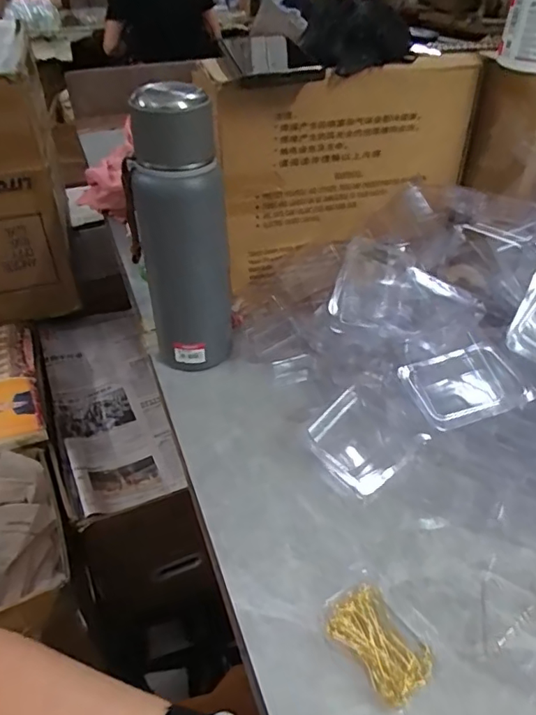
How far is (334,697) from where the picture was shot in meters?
0.340

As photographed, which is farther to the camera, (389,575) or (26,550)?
(26,550)

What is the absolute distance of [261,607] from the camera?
38.5 cm

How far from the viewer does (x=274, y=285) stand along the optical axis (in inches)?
25.49

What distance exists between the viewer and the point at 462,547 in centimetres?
42.2

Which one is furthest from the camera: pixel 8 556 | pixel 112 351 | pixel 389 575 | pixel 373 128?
pixel 112 351

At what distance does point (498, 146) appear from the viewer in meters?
0.562

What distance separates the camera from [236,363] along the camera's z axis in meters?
0.597

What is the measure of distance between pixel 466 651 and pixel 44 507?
2.532 feet

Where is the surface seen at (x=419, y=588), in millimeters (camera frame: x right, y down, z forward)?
(114, 174, 396)

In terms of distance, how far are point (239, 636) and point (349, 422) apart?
0.228 metres

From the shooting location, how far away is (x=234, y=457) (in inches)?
19.48

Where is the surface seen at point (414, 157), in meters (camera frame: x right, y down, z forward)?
(0.162, -0.221, 0.581)

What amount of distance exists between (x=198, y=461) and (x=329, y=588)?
0.552 feet

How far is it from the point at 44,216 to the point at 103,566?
671 mm

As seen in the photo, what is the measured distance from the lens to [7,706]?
0.950 ft

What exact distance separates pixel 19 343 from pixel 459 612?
3.247 ft

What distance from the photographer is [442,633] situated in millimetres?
370

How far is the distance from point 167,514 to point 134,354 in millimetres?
413

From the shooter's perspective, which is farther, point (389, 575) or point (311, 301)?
point (311, 301)

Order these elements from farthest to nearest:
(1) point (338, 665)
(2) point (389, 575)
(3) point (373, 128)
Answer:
(3) point (373, 128) > (2) point (389, 575) > (1) point (338, 665)

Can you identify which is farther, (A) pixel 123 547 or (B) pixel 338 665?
(A) pixel 123 547

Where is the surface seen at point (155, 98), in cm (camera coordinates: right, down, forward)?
(-9.2, -21.4, 43.3)
